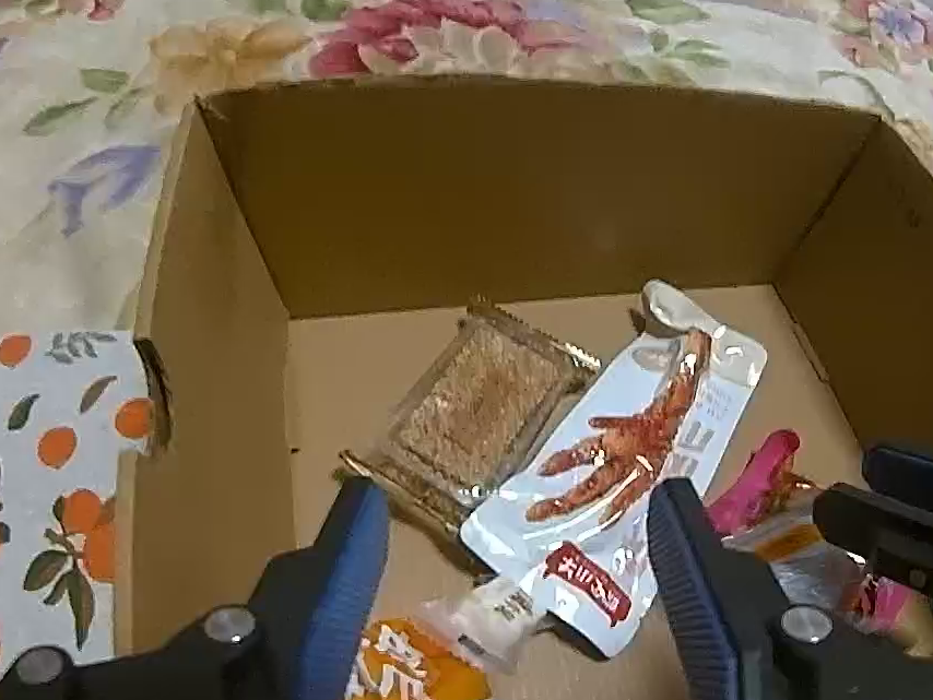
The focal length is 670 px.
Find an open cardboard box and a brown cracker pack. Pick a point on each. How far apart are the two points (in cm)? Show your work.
Open cardboard box: at (528, 188), depth ≈ 27.8 cm
Brown cracker pack: at (483, 394), depth ≈ 27.5 cm
Difference across the image ≈ 8.8 cm
Depth difference = 27.8 - 27.5 = 0.3 cm
Straight-line distance = √(difference across the image² + depth difference²) = √(8.8² + 0.3²) = 8.8 cm
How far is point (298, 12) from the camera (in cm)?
55.9
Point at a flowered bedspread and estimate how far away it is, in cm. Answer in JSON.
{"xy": [417, 25], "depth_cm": 56.5}
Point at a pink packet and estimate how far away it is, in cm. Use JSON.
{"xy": [767, 460], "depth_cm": 28.4}
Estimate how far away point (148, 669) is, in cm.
6.6
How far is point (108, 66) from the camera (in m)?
0.468
